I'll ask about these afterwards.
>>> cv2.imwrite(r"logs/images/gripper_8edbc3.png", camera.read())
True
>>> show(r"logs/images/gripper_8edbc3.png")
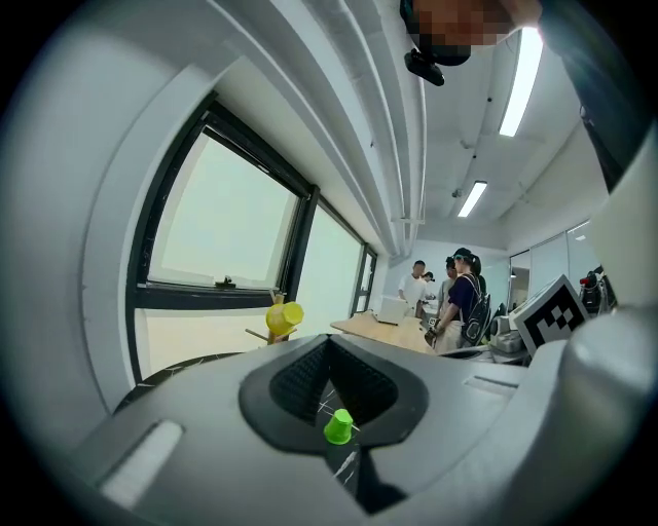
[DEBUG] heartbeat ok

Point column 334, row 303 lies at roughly 1.97 m from the camera.
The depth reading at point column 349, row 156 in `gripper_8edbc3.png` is 1.07 m.
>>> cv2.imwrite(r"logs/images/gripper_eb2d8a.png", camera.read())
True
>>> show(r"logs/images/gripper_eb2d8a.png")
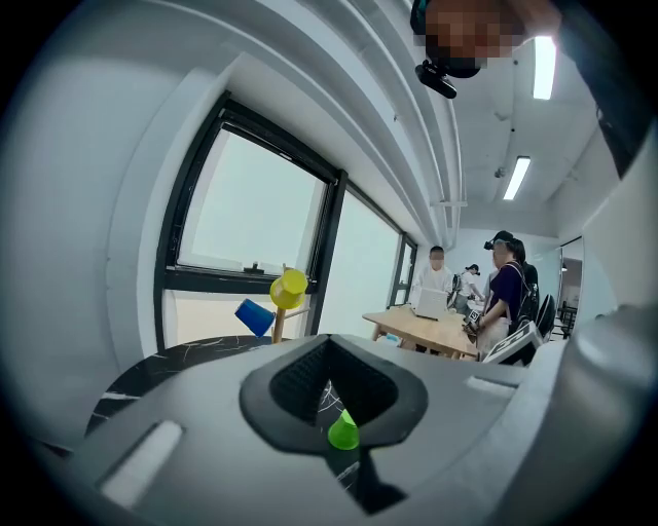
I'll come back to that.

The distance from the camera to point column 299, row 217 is 1.02 m.
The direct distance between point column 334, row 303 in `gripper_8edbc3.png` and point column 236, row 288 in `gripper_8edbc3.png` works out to 1.39 m.
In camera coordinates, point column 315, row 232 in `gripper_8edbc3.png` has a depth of 1.39 m.
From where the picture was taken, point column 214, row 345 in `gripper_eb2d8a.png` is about 0.43 m away.
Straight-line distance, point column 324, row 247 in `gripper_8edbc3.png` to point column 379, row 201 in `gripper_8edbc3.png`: 0.84 m.
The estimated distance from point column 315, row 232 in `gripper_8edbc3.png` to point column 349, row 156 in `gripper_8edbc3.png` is 0.71 m.
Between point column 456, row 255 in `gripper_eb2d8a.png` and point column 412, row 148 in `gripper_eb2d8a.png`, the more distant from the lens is point column 456, row 255 in `gripper_eb2d8a.png`.
